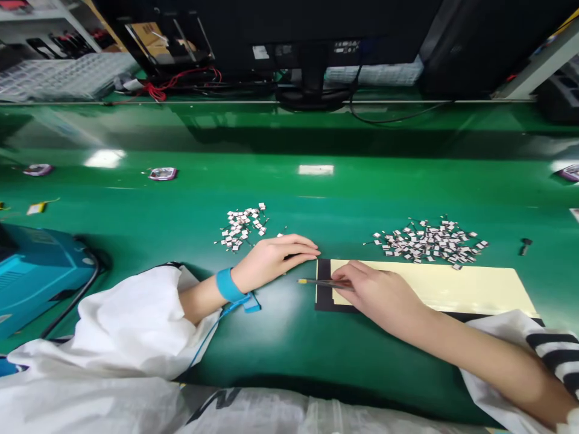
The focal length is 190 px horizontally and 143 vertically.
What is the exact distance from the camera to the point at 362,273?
0.205 metres

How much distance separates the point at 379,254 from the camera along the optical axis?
0.268 m

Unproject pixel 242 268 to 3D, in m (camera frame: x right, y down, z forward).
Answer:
(-0.057, 0.084, 0.228)

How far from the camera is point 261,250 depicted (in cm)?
22.4

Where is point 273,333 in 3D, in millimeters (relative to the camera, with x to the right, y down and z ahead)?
(-19, 188, 223)

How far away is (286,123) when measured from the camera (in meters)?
0.611

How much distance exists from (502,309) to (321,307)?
22.6 cm

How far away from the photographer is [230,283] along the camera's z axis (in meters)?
0.219

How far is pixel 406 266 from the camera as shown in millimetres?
255

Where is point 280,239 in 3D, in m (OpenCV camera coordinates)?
(-0.012, 0.038, 0.240)

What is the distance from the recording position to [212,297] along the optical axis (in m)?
0.216

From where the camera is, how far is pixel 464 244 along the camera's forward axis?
0.868ft

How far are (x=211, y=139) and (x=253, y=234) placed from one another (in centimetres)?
67.5

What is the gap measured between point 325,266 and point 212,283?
5.88 inches

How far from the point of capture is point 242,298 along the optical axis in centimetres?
23.0
